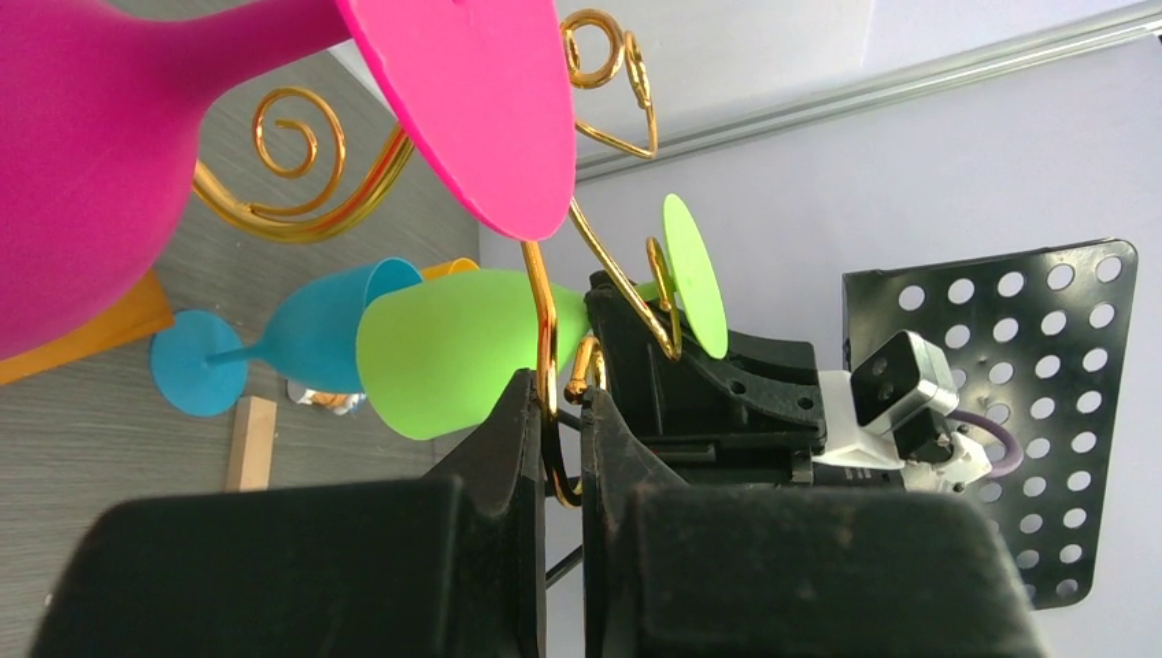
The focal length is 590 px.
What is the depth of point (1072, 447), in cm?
56.9
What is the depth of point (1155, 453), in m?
0.638
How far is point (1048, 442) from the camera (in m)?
0.566
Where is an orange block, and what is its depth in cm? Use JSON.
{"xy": [139, 315], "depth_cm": 35.4}
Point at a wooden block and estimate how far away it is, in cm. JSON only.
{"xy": [252, 448], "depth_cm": 42.5}
